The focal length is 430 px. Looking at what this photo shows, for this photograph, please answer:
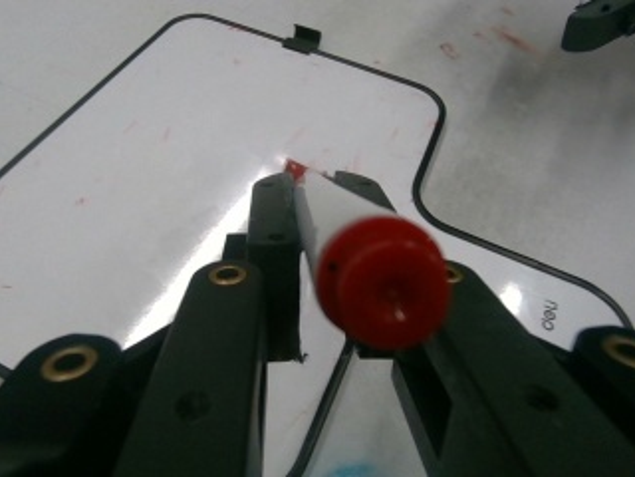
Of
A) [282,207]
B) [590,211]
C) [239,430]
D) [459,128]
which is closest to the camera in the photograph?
[239,430]

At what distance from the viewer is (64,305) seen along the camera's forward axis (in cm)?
14.4

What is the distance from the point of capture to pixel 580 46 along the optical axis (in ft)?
0.61

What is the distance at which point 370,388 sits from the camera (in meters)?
0.14

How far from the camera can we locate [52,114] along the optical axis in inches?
7.69

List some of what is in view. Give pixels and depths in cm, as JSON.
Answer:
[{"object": "whiteboard", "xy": [116, 169], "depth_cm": 17.8}, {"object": "marker", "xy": [381, 281], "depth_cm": 5.8}]

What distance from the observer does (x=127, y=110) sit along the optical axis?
19.8 cm

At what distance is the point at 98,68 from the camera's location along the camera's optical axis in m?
0.22

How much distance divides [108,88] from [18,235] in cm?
8.8

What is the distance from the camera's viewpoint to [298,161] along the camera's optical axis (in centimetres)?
19.0

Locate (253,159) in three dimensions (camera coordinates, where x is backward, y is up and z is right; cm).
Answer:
(-18.9, 3.5, -2.9)

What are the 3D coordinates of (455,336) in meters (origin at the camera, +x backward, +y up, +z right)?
(-0.065, -0.014, 0.020)

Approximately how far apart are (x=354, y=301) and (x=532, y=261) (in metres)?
0.14

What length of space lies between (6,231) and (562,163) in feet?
0.80

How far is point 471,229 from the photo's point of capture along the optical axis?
18.6 cm

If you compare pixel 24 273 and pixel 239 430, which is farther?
pixel 24 273

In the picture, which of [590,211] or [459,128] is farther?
[459,128]

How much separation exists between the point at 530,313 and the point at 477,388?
0.402 feet
